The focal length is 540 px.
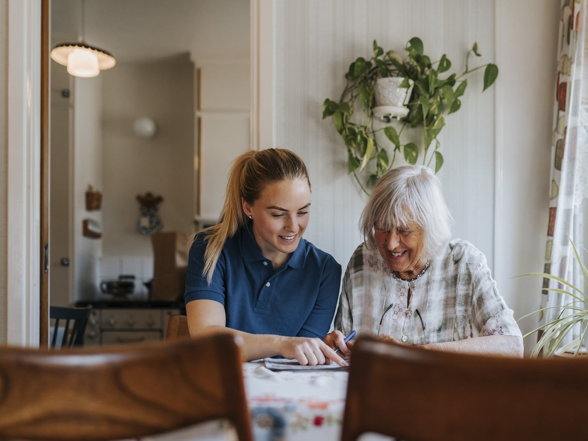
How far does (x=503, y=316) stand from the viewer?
155 cm

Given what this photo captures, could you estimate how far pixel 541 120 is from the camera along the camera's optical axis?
2.33 m

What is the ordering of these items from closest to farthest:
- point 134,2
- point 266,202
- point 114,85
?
point 266,202 → point 134,2 → point 114,85

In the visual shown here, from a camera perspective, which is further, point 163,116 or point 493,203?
point 163,116

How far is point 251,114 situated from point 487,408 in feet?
6.24

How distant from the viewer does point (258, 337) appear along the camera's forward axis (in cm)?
143

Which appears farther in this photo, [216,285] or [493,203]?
[493,203]

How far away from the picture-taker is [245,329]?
69.0 inches

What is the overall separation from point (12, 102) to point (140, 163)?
3.16 meters

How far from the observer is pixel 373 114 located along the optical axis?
88.4 inches

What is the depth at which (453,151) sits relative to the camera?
7.65 ft

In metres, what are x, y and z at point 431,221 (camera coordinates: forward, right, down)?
(1.62, 0.42, 0.00)

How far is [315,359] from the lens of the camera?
1237 mm

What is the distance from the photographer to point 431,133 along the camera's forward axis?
87.2 inches

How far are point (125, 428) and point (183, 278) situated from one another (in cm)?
417

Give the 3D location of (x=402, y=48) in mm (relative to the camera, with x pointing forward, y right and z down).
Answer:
(2324, 472, -747)

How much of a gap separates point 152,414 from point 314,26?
2.01 meters

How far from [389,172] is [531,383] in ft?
3.90

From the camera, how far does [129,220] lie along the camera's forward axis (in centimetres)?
540

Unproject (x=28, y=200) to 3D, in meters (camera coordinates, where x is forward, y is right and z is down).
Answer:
(2.34, -1.14, -0.09)

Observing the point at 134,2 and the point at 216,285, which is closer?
the point at 216,285

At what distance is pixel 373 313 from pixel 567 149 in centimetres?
102

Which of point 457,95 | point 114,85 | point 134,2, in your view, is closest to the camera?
point 457,95
